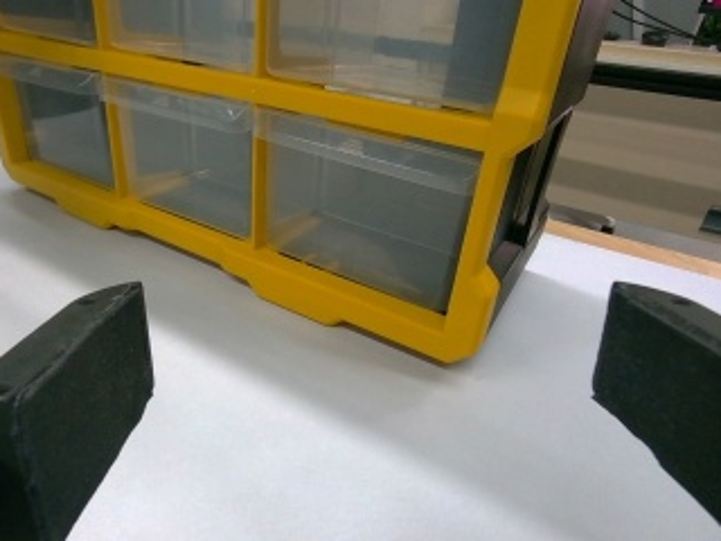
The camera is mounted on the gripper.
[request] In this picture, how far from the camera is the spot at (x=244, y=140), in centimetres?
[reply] 26.2 centimetres
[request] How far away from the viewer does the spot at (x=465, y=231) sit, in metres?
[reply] 0.221 metres
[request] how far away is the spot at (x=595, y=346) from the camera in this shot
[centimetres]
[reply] 27.6 centimetres
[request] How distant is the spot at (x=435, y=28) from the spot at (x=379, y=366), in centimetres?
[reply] 15.1 centimetres
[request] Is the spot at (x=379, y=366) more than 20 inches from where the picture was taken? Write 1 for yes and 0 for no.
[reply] 0
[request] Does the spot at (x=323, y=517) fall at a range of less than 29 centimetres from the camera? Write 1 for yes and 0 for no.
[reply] 1
